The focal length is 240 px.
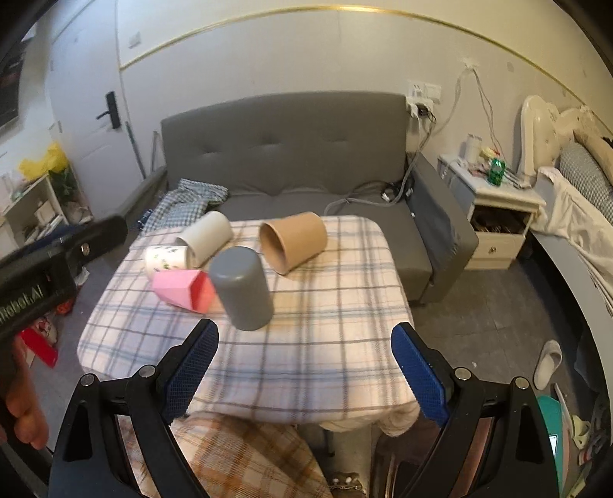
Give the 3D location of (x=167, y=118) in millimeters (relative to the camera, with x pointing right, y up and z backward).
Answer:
(-685, 653, -908)

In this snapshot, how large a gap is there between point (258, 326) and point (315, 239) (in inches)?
6.30

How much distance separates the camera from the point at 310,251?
1.259ft

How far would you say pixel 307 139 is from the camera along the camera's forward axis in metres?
0.92

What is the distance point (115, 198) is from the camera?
1.32m

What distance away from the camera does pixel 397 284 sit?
36.0 centimetres

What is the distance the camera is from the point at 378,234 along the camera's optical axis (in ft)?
1.52

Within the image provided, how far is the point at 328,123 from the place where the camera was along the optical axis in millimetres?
877

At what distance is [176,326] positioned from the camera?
1.041ft

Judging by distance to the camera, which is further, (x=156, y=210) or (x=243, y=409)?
(x=156, y=210)

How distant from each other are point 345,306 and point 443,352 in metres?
0.66

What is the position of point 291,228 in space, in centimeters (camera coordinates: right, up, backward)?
(-2.3, 3.1, -36.1)

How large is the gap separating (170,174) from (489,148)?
1.69 meters

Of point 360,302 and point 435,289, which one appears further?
point 435,289

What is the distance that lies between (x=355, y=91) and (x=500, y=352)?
122.7cm

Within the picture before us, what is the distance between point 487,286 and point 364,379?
1066 millimetres

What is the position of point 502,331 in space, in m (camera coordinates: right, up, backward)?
(0.856, -0.350, -0.726)

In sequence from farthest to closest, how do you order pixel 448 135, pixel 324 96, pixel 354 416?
pixel 448 135 → pixel 324 96 → pixel 354 416

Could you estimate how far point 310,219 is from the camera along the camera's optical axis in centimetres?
38.6

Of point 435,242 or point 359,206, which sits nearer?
point 435,242

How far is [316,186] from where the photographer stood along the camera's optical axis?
1.02 metres

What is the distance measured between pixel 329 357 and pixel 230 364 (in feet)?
0.42

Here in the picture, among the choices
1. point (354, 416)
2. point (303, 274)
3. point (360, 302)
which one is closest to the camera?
point (354, 416)
